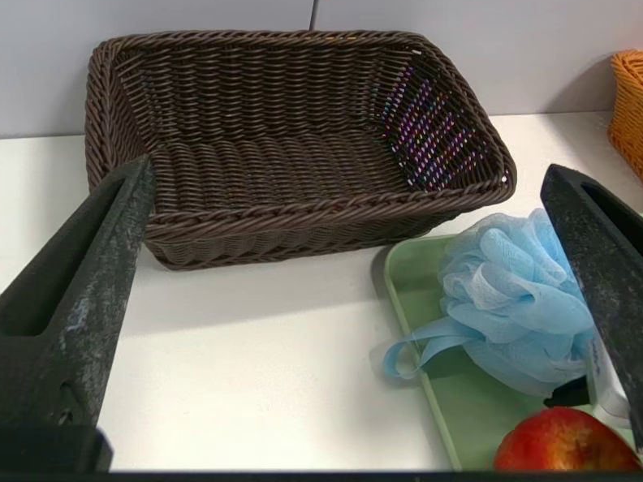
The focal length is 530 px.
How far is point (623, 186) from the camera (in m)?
0.540
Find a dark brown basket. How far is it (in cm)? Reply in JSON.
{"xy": [316, 134], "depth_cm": 50.8}
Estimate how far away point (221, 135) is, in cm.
48.4
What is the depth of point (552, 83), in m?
0.575
